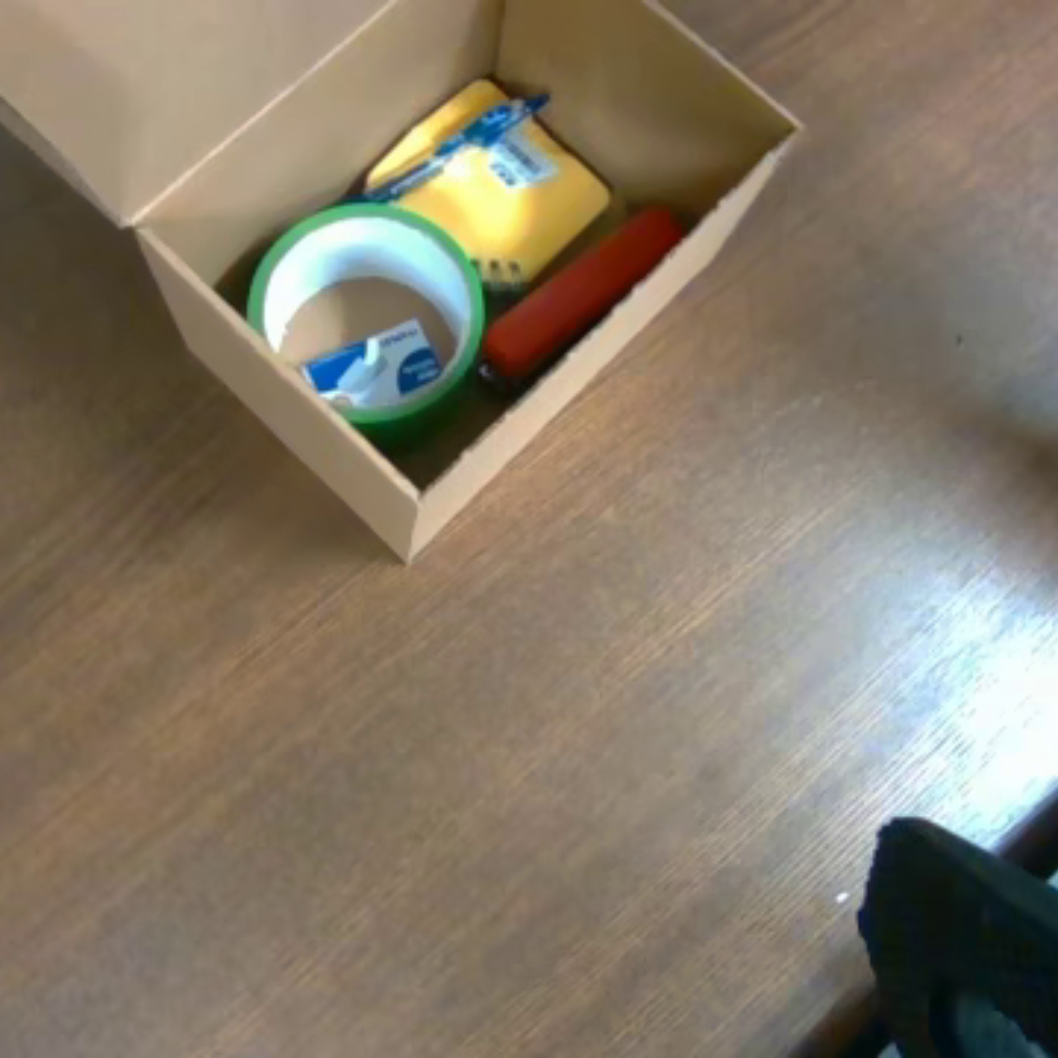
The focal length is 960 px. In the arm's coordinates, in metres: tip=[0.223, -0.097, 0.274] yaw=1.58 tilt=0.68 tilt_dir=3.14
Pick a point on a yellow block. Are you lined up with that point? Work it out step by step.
Yellow block: at (512, 195)
Going straight down, the gripper lands at: (400, 780)
Gap right in the image ~ 0.044 m
Gap up in the image ~ 0.243 m
Image right, in the arm's axes = (cos(yaw), sin(yaw)) = (cos(1.58), sin(1.58)) = (-0.009, 1.000)
Image up, in the arm's axes = (-sin(yaw), cos(yaw)) = (-1.000, -0.009)
Move = gap right * image right + gap up * image up = 0.044 * (-0.009, 1.000) + 0.243 * (-1.000, -0.009) = (-0.243, 0.042) m
New position = tip + move = (0.223, -0.097) + (-0.243, 0.042) = (-0.020, -0.055) m
Length of the move = sqrt((-0.243)**2 + 0.042**2) = 0.247 m
Lined up (within 0.02 m)? 0.247 >= 0.02, so no
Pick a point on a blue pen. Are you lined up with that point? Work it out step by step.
Blue pen: at (506, 116)
Going straight down, the gripper lands at: (400, 780)
Gap right in the image ~ 0.042 m
Gap up in the image ~ 0.276 m
Image right, in the arm's axes = (cos(yaw), sin(yaw)) = (cos(1.58), sin(1.58)) = (-0.009, 1.000)
Image up, in the arm's axes = (-sin(yaw), cos(yaw)) = (-1.000, -0.009)
Move = gap right * image right + gap up * image up = 0.042 * (-0.009, 1.000) + 0.276 * (-1.000, -0.009) = (-0.276, 0.040) m
New position = tip + move = (0.223, -0.097) + (-0.276, 0.040) = (-0.053, -0.057) m
Length of the move = sqrt((-0.276)**2 + 0.040**2) = 0.279 m
Lined up (within 0.02 m)? 0.279 >= 0.02, so no
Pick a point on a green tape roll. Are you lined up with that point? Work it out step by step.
Green tape roll: at (368, 239)
Going straight down, the gripper lands at: (400, 780)
Gap right in the image ~ -0.016 m
Gap up in the image ~ 0.212 m
Image right, in the arm's axes = (cos(yaw), sin(yaw)) = (cos(1.58), sin(1.58)) = (-0.009, 1.000)
Image up, in the arm's axes = (-sin(yaw), cos(yaw)) = (-1.000, -0.009)
Move = gap right * image right + gap up * image up = -0.016 * (-0.009, 1.000) + 0.212 * (-1.000, -0.009) = (-0.212, -0.018) m
New position = tip + move = (0.223, -0.097) + (-0.212, -0.018) = (0.011, -0.115) m
Length of the move = sqrt((-0.212)**2 + (-0.018)**2) = 0.213 m
Lined up (within 0.02 m)? 0.213 >= 0.02, so no
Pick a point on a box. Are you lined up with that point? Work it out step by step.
Box: at (213, 113)
Going straight down, the gripper lands at: (400, 780)
Gap right in the image ~ -0.068 m
Gap up in the image ~ 0.224 m
Image right, in the arm's axes = (cos(yaw), sin(yaw)) = (cos(1.58), sin(1.58)) = (-0.009, 1.000)
Image up, in the arm's axes = (-sin(yaw), cos(yaw)) = (-1.000, -0.009)
Move = gap right * image right + gap up * image up = -0.068 * (-0.009, 1.000) + 0.224 * (-1.000, -0.009) = (-0.223, -0.070) m
New position = tip + move = (0.223, -0.097) + (-0.223, -0.070) = (0.000, -0.167) m
Length of the move = sqrt((-0.223)**2 + (-0.070)**2) = 0.234 m
Lined up (within 0.02 m)? 0.234 >= 0.02, so no
